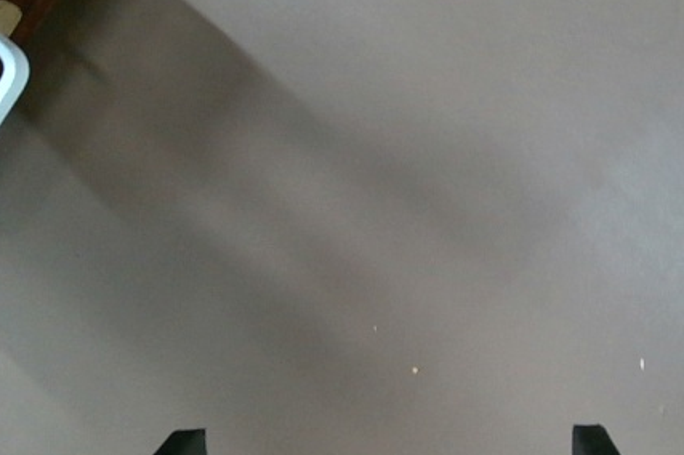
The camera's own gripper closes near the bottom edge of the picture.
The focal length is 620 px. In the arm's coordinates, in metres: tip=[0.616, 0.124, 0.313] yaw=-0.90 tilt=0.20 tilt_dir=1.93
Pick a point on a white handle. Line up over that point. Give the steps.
White handle: pixel (13, 80)
Spot straight below the gripper: (491, 265)
Error right in the picture ≈ -0.285 m
Error up in the picture ≈ 0.132 m
Picture right, in the arm's axes = (cos(yaw), sin(yaw)) = (cos(-0.90), sin(-0.90)) = (0.622, -0.783)
Picture up, in the arm's axes = (-sin(yaw), cos(yaw)) = (0.783, 0.622)
Move = error right × picture right + error up × picture up = -0.285 × (0.622, -0.783) + 0.132 × (0.783, 0.622) = (-0.074, 0.305) m
Target = tip + move = (0.616, 0.124) + (-0.074, 0.305) = (0.542, 0.429) m
Distance to move = √((-0.074)² + 0.305²) = 0.314 m
Lined up before moving (within 0.02 m)? 0.314 ≥ 0.02, so no
